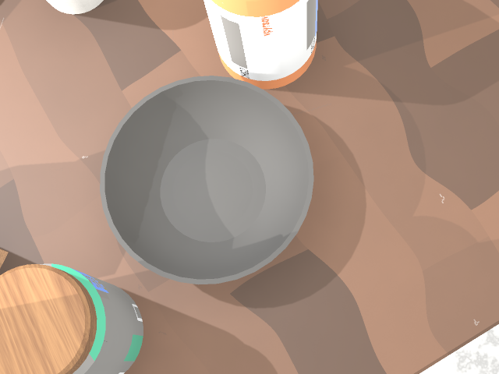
Question: Please report the distance between the lens and the bowl at x=207, y=180.
(A) 90.1 cm (B) 46.9 cm (C) 24.4 cm
Answer: (B) 46.9 cm

Question: Please report the distance between the lens and point x=256, y=110.
(A) 31.9 cm (B) 45.6 cm (C) 65.2 cm
Answer: (B) 45.6 cm

Question: Please report the distance between the lens and point x=17, y=344.
(A) 110.9 cm (B) 19.1 cm (C) 34.4 cm (D) 61.8 cm
Answer: (C) 34.4 cm

Question: Please report the distance between the lens and point x=69, y=372.
(A) 9.8 cm (B) 34.4 cm (C) 18.4 cm (D) 64.6 cm
Answer: (B) 34.4 cm

Question: Please report the distance between the lens and point x=263, y=68.
(A) 12.2 cm (B) 23.5 cm (C) 86.7 cm (D) 45.1 cm
Answer: (D) 45.1 cm

Question: Please report the distance between the lens and point x=409, y=22.
(A) 32.3 cm (B) 21.4 cm (C) 73.8 cm (D) 48.9 cm
Answer: (D) 48.9 cm

Question: how far the bowl at x=207, y=180 from point x=263, y=68
(A) 8.1 cm (B) 76.8 cm (C) 17.1 cm (D) 36.2 cm
Answer: (A) 8.1 cm

